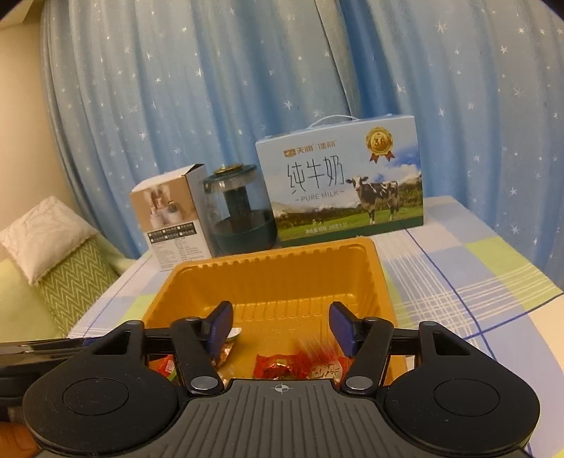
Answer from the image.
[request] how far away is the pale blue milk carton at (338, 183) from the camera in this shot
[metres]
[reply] 0.430 metres
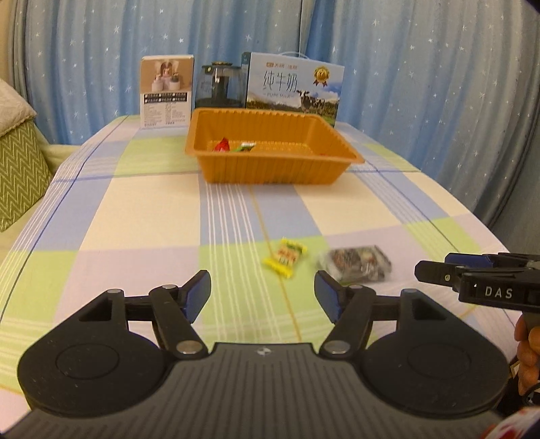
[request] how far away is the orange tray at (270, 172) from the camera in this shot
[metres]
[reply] 0.378 metres
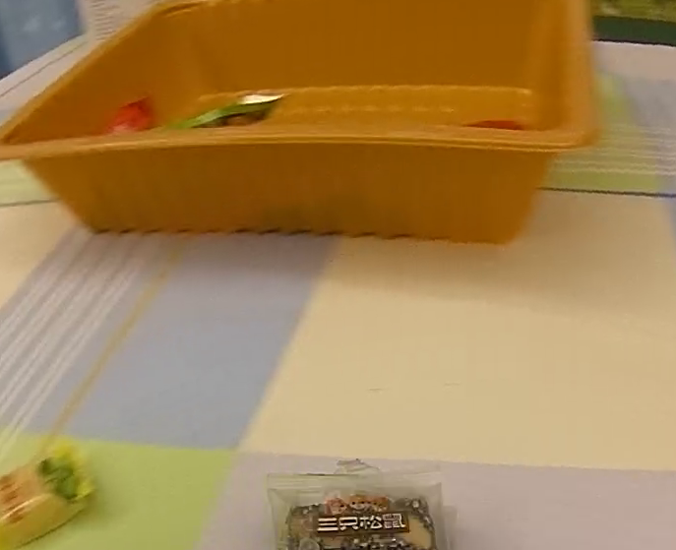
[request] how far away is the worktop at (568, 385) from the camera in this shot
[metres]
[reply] 0.231 metres
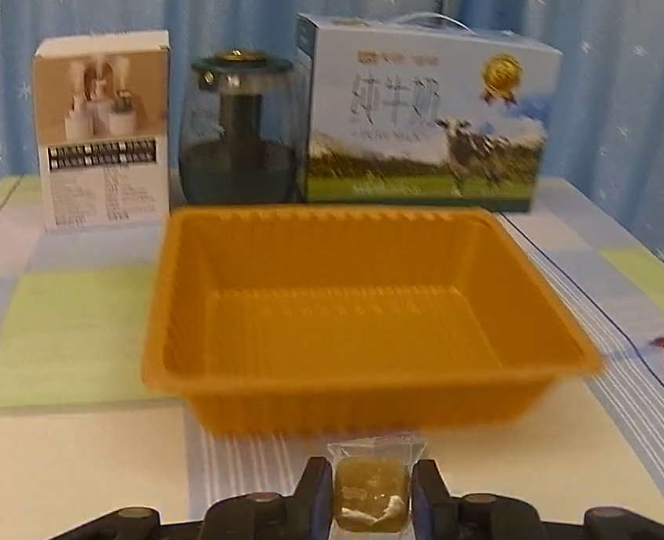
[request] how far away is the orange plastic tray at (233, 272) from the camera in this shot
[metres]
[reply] 0.477 metres
